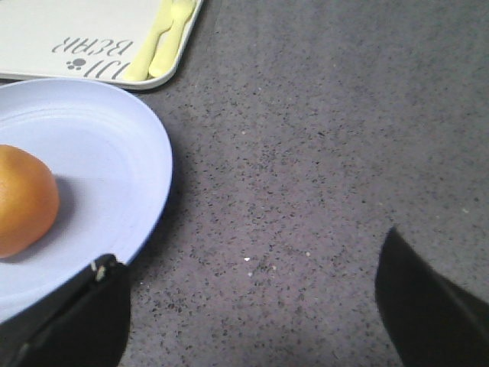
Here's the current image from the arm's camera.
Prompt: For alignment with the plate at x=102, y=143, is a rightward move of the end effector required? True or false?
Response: False

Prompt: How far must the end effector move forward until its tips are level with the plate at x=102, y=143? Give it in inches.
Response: The approach-axis offset between the TCP and the plate at x=102, y=143 is 8.3 inches.

